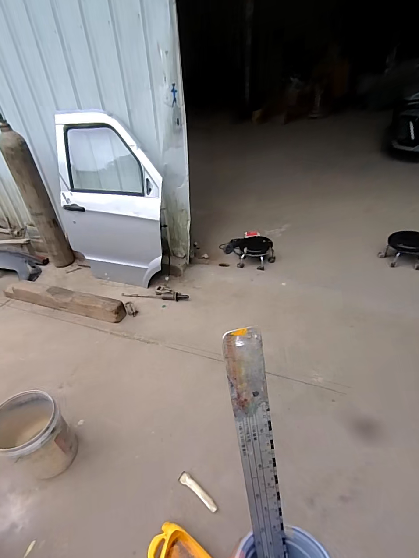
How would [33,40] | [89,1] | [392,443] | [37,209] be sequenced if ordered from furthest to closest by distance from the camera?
1. [37,209]
2. [33,40]
3. [89,1]
4. [392,443]

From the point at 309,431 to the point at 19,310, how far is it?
220.3 cm

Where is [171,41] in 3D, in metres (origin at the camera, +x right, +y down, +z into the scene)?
(-0.232, -1.259, 1.939)

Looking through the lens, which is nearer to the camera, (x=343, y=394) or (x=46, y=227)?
(x=343, y=394)

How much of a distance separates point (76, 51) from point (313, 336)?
7.788ft

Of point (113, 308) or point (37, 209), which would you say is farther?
point (37, 209)

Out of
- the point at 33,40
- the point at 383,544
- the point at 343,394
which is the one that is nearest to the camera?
the point at 383,544

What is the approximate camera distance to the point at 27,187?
94.72 inches

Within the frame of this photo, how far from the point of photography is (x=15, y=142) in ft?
7.531

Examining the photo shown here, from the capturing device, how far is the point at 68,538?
102.0 centimetres

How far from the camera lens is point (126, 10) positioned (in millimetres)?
1966

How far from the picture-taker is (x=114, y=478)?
1.222 metres

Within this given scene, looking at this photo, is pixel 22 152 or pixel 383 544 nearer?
pixel 383 544

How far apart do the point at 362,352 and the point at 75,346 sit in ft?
6.105

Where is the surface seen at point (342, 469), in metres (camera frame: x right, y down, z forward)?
(0.619, 0.899, 1.298)

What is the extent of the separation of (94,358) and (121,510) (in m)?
0.994

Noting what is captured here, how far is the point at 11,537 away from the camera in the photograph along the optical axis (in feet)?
3.285

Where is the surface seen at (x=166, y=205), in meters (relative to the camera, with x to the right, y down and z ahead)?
(-0.350, -0.523, 2.455)

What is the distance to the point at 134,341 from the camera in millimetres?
2004

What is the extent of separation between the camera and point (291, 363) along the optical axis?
1.883 m

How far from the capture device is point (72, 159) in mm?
2470

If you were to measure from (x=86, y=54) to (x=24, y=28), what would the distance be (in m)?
0.463

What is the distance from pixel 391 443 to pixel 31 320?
2346mm
